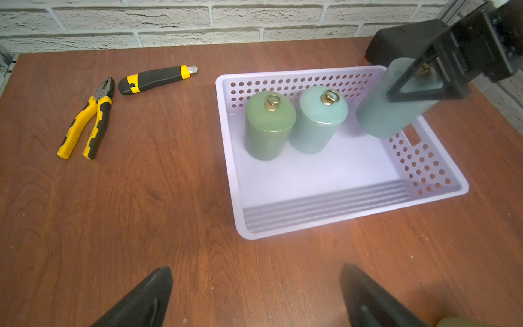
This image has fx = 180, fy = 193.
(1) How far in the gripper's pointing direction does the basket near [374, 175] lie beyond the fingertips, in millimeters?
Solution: about 244 mm
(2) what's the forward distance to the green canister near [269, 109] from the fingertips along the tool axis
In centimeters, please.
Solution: about 21.9 cm
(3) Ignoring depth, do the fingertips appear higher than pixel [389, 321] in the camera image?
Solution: yes
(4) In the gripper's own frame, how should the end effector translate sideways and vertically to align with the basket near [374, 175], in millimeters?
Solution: 224 mm to the right and 82 mm down
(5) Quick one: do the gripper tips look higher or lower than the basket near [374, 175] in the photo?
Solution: lower
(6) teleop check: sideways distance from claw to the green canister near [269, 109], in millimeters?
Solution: 18 mm to the right
